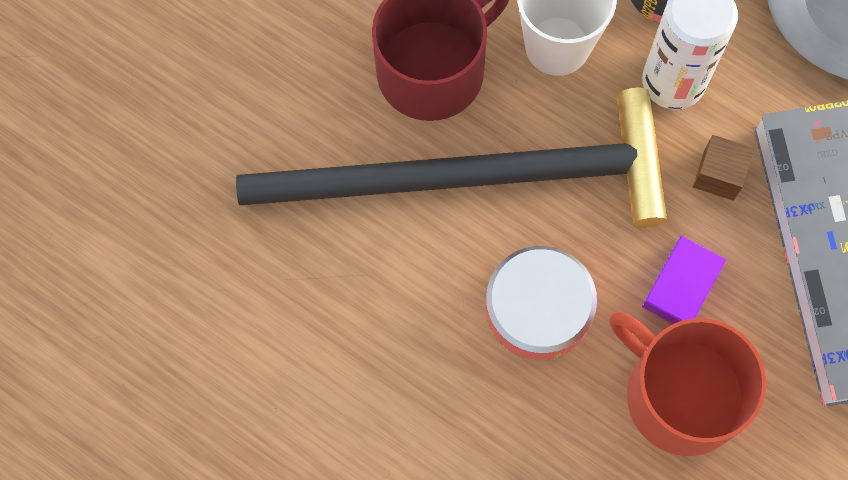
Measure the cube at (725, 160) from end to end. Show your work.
Actual span ≈ 4.5 cm
Edges: (714, 194), (732, 141)
Span in pixels = √((732 − 714)² + (194 − 141)²) = 56 px
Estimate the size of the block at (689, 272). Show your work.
Actual span ≈ 6.5 cm
Edges: (665, 318), (703, 247)
Span in pixels = √((703 − 665)² + (318 − 247)²) = 81 px
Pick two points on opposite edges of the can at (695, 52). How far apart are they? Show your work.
Actual span ≈ 5.0 cm
Edges: (655, 38), (718, 61)
Span in pixels = √((718 − 655)² + (61 − 38)²) = 67 px
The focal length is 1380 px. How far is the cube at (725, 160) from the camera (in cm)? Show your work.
Distance from the camera = focal length × actual span ÷ span in pixels = 1380 × 4.5 ÷ 56 = 110.9 cm
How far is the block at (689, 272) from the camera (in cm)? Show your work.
Distance from the camera = focal length × actual span ÷ span in pixels = 1380 × 6.5 ÷ 81 = 110.7 cm
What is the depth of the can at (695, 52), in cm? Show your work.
Distance from the camera = focal length × actual span ÷ span in pixels = 1380 × 5.0 ÷ 67 = 103.0 cm
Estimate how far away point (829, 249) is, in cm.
107.4
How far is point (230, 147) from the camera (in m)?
1.135
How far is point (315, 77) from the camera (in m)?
1.152
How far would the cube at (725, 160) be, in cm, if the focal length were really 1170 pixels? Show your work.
Distance from the camera = focal length × actual span ÷ span in pixels = 1170 × 4.5 ÷ 56 = 94.0 cm
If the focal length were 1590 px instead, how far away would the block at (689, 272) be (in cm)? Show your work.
Distance from the camera = focal length × actual span ÷ span in pixels = 1590 × 6.5 ÷ 81 = 127.6 cm
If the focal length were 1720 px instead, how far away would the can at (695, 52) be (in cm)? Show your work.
Distance from the camera = focal length × actual span ÷ span in pixels = 1720 × 5.0 ÷ 67 = 128.4 cm
